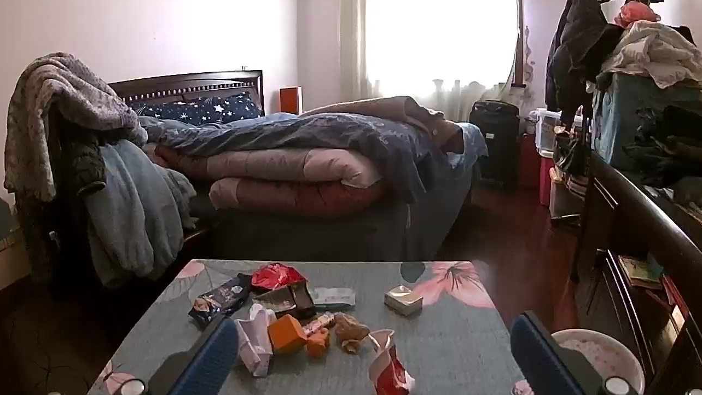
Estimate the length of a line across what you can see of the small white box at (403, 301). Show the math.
Physical span ≈ 5.5 cm
Edges: (388, 291), (418, 311)
Span in the image = √((418 − 388)² + (311 − 291)²) = 36 px
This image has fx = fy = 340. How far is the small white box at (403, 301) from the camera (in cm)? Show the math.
Distance from the camera = focal length × physical span / span in the image = 340 × 5.5 / 36 = 51.9 cm
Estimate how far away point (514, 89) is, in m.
2.797
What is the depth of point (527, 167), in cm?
271.1
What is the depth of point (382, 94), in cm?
327.0
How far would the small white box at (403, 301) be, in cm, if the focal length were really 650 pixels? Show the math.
Distance from the camera = focal length × physical span / span in the image = 650 × 5.5 / 36 = 99.3 cm
